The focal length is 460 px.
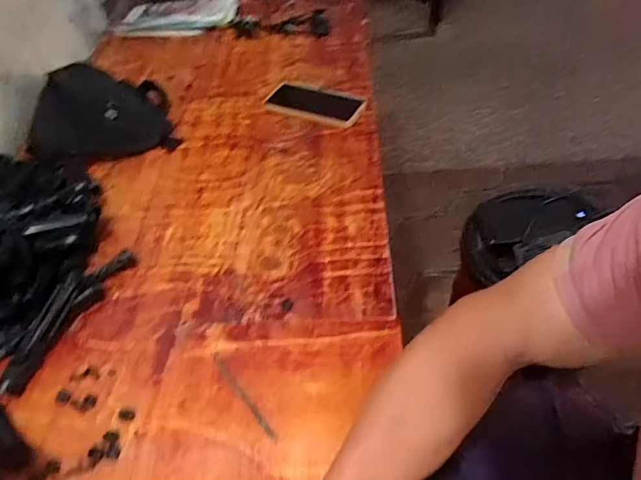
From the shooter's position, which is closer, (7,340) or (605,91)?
(7,340)

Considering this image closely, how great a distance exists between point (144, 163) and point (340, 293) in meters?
0.40

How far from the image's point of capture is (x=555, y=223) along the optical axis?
2.107 feet

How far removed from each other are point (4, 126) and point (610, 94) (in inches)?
75.39

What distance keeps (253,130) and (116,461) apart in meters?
0.52

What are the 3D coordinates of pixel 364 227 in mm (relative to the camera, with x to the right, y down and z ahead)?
(57, -16, 600)

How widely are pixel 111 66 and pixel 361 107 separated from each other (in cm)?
65.9

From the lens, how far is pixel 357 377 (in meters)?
0.47

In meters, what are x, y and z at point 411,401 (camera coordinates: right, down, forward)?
(0.075, 0.134, 0.384)

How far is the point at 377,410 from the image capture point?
376 millimetres

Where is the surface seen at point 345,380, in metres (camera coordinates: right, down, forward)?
(0.025, 0.141, 0.465)

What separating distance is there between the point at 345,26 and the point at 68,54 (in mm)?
621

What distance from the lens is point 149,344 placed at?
0.52 metres

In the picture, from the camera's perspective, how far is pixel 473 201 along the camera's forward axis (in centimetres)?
153.8

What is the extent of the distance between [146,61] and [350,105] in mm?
562

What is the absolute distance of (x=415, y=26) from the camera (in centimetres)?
194.9

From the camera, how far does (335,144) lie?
712mm

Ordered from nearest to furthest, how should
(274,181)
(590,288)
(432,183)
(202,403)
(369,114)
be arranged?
(590,288), (202,403), (274,181), (369,114), (432,183)

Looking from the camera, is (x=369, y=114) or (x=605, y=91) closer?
(x=369, y=114)

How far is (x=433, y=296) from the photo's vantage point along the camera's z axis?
4.162 ft

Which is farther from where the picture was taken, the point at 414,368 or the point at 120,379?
the point at 120,379

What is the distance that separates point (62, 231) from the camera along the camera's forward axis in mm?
580

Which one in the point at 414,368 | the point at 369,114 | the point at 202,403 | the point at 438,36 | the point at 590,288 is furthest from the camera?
the point at 438,36
